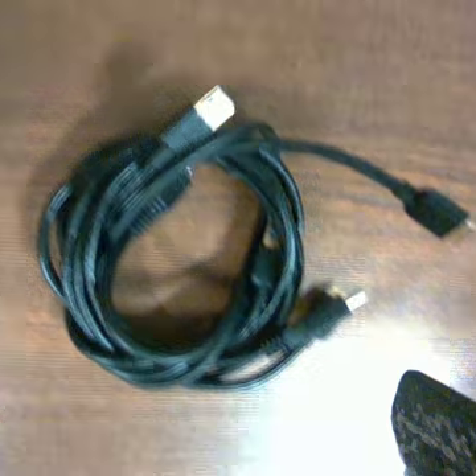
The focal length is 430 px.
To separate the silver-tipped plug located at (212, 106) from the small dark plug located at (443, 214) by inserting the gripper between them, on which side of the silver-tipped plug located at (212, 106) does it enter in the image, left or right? Right
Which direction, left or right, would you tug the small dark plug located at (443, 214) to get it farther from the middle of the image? Right
